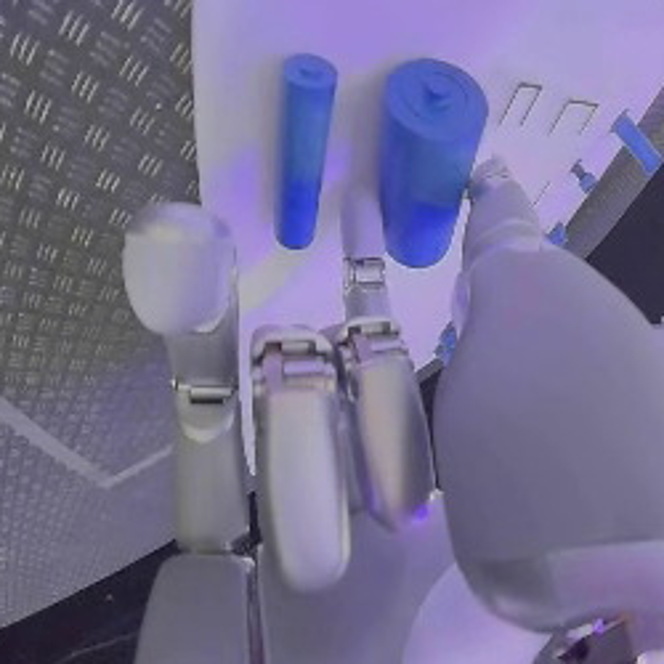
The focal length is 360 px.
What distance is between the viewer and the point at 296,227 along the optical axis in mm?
110

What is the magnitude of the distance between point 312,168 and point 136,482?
222mm

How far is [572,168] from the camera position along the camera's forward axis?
206 millimetres

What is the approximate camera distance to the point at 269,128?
0.320 feet

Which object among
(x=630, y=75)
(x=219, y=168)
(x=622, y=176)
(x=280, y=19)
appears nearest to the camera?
(x=280, y=19)

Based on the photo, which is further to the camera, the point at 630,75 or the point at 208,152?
the point at 630,75

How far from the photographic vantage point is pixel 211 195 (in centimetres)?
10.5

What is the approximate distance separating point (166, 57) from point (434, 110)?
73 millimetres

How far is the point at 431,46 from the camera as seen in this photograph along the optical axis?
0.319 feet

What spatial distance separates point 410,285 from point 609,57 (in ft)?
0.55

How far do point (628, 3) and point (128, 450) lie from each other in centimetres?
33.9

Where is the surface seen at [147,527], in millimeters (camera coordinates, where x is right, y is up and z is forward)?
(-174, -140, 302)

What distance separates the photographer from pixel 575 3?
0.323ft

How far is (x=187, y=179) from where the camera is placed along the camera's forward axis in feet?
0.34

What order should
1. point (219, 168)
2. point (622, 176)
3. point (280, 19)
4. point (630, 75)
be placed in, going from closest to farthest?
point (280, 19), point (219, 168), point (630, 75), point (622, 176)

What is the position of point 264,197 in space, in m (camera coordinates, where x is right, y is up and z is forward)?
(-0.023, 0.034, 0.116)

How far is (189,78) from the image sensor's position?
0.267 ft

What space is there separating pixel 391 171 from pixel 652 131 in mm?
397

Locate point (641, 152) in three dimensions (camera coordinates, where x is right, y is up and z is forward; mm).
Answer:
(210, 100, 170)

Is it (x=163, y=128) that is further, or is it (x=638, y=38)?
(x=638, y=38)

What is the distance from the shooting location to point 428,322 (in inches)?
11.69

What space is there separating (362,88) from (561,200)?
23.8 cm

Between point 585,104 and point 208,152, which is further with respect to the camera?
point 585,104
